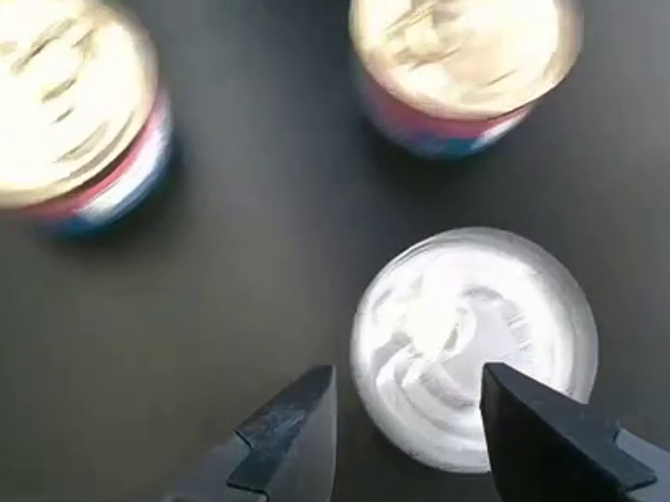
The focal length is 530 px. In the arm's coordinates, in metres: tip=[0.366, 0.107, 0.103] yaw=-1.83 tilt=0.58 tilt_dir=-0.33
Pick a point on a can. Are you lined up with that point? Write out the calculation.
Can: at (475, 302)
Going straight down, the gripper lands at: (389, 399)
Gap right in the picture ~ 0.031 m
Gap up in the picture ~ 0.035 m
Picture right, in the arm's axes = (cos(yaw), sin(yaw)) = (cos(-1.83), sin(-1.83)) = (-0.256, -0.967)
Picture up, in the arm's axes = (-sin(yaw), cos(yaw)) = (0.967, -0.256)
Move = gap right * picture right + gap up * picture up = 0.031 * (-0.256, -0.967) + 0.035 * (0.967, -0.256) = (0.026, -0.039) m
New position = tip + move = (0.366, 0.107) + (0.026, -0.039) = (0.392, 0.068) m
Length of the move = sqrt(0.026**2 + (-0.039)**2) = 0.047 m
Lined up (within 0.02 m)? 0.047 >= 0.02, so no
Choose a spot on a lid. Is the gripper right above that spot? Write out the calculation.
Lid: at (22, 80)
Going straight down, the gripper lands at: (389, 399)
Gap right in the picture ~ -0.132 m
Gap up in the picture ~ 0.111 m
Picture right, in the arm's axes = (cos(yaw), sin(yaw)) = (cos(-1.83), sin(-1.83)) = (-0.256, -0.967)
Picture up, in the arm's axes = (-sin(yaw), cos(yaw)) = (0.967, -0.256)
Move = gap right * picture right + gap up * picture up = -0.132 * (-0.256, -0.967) + 0.111 * (0.967, -0.256) = (0.141, 0.099) m
New position = tip + move = (0.366, 0.107) + (0.141, 0.099) = (0.507, 0.206) m
Length of the move = sqrt(0.141**2 + 0.099**2) = 0.172 m
Lined up (within 0.02 m)? 0.172 >= 0.02, so no
